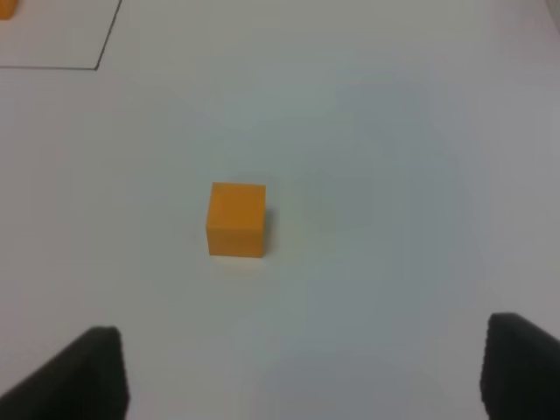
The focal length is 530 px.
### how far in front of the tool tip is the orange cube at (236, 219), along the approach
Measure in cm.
Roughly 24.8 cm ahead of the tips.

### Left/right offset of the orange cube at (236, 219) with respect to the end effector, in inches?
1.1 in to the left, approximately.

